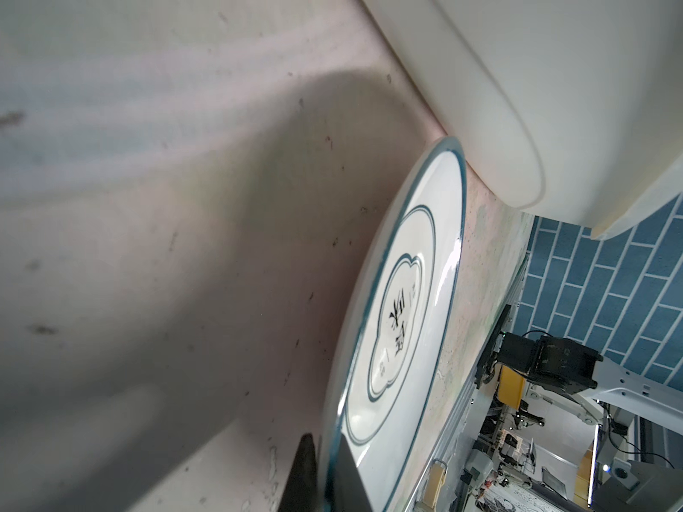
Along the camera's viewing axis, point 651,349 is 28.9 in out.
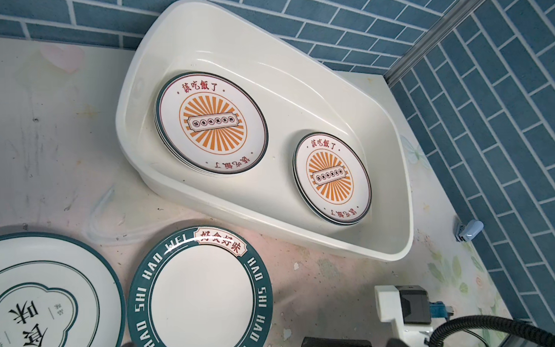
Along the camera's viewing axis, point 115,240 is 11.5 in out.
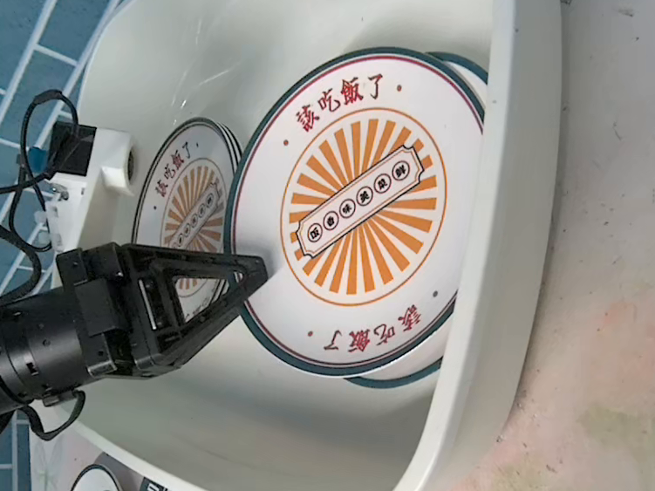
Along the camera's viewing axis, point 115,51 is 22.0 in out.
